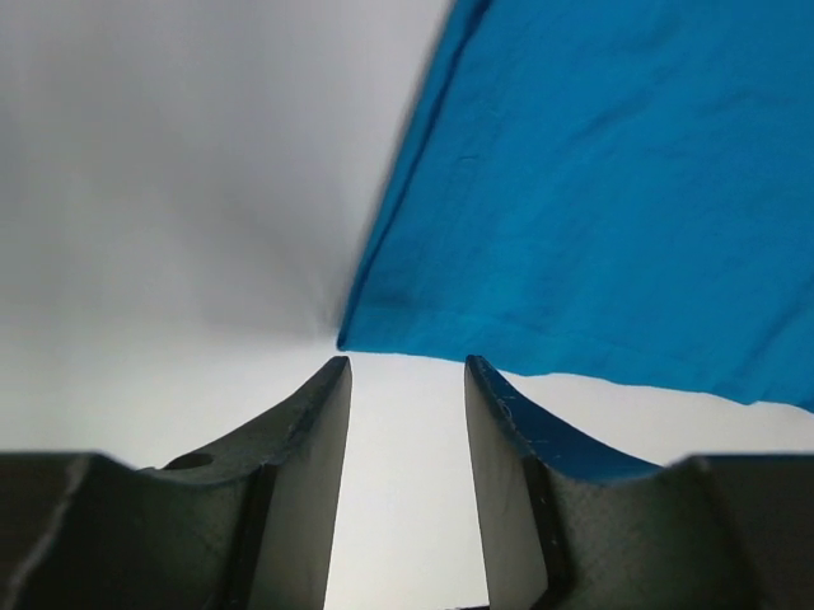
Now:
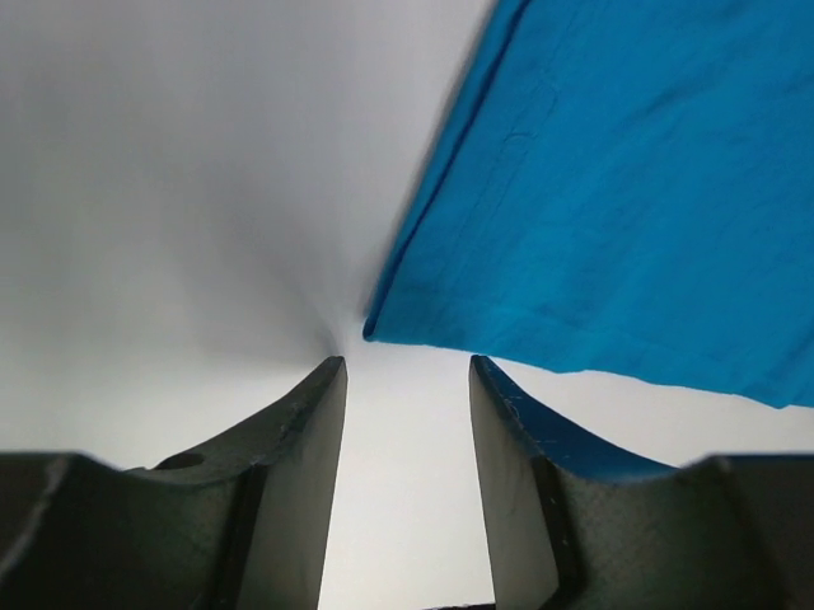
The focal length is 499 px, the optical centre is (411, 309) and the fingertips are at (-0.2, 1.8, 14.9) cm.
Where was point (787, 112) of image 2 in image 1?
[720, 128]
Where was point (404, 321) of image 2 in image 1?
[374, 332]
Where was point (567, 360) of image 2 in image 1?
[534, 363]
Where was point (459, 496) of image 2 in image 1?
[447, 495]
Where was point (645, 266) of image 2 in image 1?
[600, 273]
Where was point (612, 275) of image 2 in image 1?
[570, 282]
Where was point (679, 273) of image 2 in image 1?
[635, 279]
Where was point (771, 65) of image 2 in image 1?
[699, 86]
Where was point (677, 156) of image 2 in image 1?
[620, 171]
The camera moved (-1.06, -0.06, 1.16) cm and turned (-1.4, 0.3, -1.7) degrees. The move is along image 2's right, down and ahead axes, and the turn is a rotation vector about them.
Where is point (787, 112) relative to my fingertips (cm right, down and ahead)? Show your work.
Same point in image 1: (720, 128)
Lens distortion: small
Corrected for the turn = (720, 128) rotated by (1.4, -0.3, 1.7) degrees = (725, 124)
Shift in x = 725 - 787 = -62 px
Pixels from centre = 725 - 411 = 314 px
Depth = (focal length * move right - pixels from centre * move ahead) / shift = (499 * (-1.06) - 314 * 1.16) / (-62) = (-528.94 - 364.24) / (-62) = -893.18 / (-62) = 14.4 cm
Right of the camera: about 11.0 cm
Down from the camera: about -5.8 cm
Offset = (right, down, depth) - fingertips = (11.0, -5.8, 14.4) - (-0.2, 1.8, 14.9) = (11.2, -7.6, -0.5) cm
If I closed now, would that point be between the fingertips? no
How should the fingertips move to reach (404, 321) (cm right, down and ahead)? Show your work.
Same point in image 1: (374, 332)
Lens distortion: small
Corrected for the turn = (374, 332) rotated by (1.4, -0.3, 1.7) degrees = (371, 319)
Shift in x = 371 - 404 = -33 px
Pixels from centre = 371 - 411 = -40 px
Depth = (focal length * move right - pixels from centre * move ahead) / shift = (499 * (-1.06) - (-40) * 1.16) / (-33) = (-528.94 - (-46.4)) / (-33) = -482.54 / (-33) = 14.6 cm
Right of the camera = (x - centre x) * depth / focal length = (404 - 411) * 14.6 / 499 = -0.2 cm
Down from the camera = (y - centre y) * depth / focal length = (321 - 309) * 14.6 / 499 = 0.4 cm
Offset = (right, down, depth) - fingertips = (-0.2, 0.4, 14.6) - (-0.2, 1.8, 14.9) = (0.0, -1.4, -0.3) cm
If I closed now, would that point be between the fingertips? maybe
